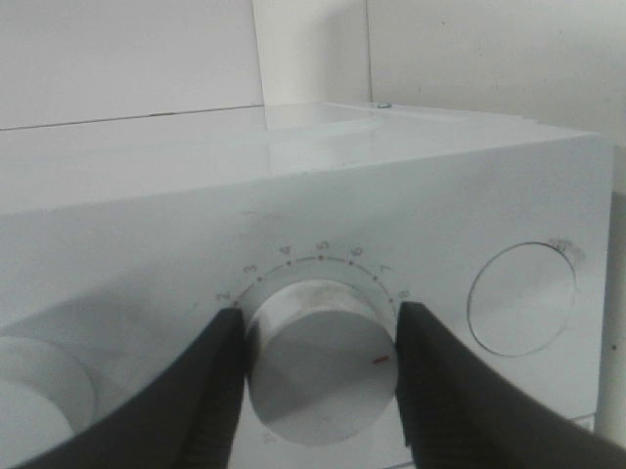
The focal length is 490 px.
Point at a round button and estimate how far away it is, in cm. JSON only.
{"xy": [518, 308], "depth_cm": 14.0}
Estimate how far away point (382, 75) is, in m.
0.338
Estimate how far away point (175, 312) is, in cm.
11.9
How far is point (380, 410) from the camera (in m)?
0.119
